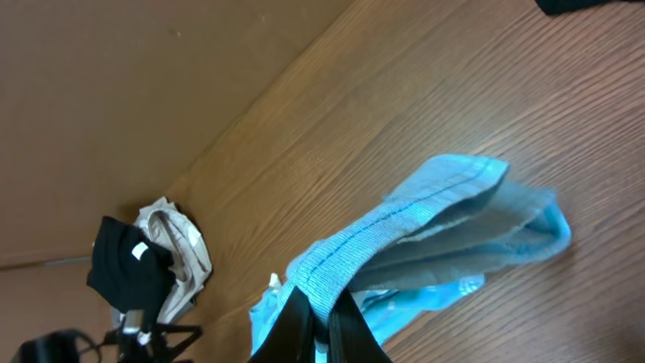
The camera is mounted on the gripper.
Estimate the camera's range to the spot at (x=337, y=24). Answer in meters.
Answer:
0.65 meters.
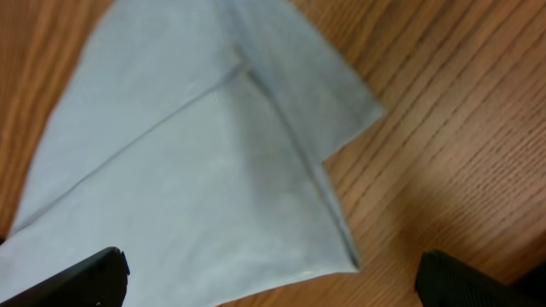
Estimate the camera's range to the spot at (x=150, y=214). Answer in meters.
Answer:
0.23 meters.
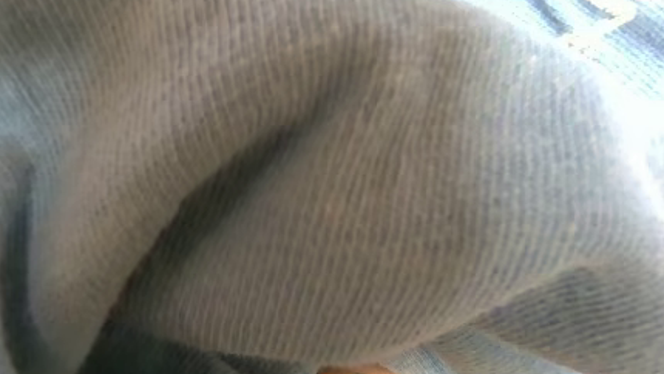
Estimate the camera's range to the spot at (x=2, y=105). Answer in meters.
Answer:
0.06 meters.
